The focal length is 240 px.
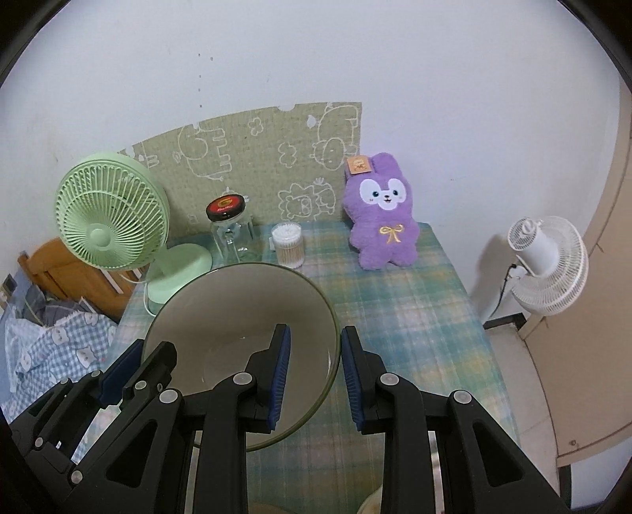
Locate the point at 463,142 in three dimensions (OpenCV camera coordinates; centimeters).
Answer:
(33.4, -28.8, 41.3)

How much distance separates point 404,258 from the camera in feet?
1.43

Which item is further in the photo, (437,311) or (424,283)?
(424,283)

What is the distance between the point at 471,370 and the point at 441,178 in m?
0.42

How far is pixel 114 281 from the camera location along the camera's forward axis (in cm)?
64.0

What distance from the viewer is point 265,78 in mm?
329

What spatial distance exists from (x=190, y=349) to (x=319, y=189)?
43.4cm

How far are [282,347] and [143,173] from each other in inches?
12.10

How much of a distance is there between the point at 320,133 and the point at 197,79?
268 mm

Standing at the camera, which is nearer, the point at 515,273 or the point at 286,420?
the point at 286,420

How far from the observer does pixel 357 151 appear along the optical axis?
1.457 feet

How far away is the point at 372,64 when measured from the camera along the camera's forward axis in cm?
31.3

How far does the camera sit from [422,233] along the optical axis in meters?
0.52

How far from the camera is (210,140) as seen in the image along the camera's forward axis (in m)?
0.41

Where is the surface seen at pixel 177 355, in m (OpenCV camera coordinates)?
(-0.093, 0.058, 0.139)

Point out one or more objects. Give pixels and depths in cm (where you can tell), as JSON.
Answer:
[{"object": "white fan", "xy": [549, 265]}, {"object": "bowl", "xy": [237, 308], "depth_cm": 17.0}]

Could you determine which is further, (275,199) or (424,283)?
(275,199)

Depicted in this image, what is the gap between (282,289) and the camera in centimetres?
16.0
